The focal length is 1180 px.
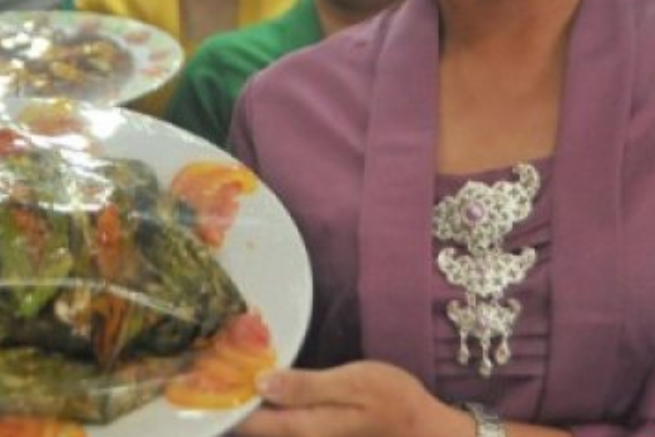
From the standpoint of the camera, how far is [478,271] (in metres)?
0.76

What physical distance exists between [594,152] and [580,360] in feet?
0.42

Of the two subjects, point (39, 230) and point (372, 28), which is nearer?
point (39, 230)

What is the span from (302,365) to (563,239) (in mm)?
200

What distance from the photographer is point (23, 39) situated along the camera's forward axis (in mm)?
1049

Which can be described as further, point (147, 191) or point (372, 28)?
point (372, 28)

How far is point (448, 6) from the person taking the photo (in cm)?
83

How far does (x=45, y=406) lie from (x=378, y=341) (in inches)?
8.7

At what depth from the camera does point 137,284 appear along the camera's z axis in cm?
68

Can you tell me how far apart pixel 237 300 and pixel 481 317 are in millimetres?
156

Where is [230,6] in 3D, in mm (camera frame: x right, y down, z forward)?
(-128, -281, 1551)

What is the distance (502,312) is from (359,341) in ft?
0.31

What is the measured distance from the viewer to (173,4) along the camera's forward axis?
4.96 feet

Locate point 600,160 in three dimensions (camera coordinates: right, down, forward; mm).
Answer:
(166, -37, 747)

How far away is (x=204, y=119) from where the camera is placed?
3.81 feet

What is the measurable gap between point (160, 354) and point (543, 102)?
0.32m

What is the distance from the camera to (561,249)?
2.43ft

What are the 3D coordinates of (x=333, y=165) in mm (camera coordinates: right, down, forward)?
(4, -35, 796)

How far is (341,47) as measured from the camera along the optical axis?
0.86 metres

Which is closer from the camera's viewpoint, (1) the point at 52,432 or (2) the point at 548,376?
(1) the point at 52,432

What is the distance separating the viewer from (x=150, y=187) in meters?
0.74
